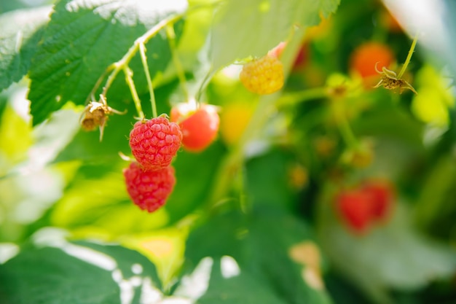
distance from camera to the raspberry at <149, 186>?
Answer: 26.3 centimetres from the camera.
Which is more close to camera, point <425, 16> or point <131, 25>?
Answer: I'd say point <425, 16>.
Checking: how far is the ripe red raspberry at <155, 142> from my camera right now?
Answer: It's roughly 23.8 centimetres from the lens.
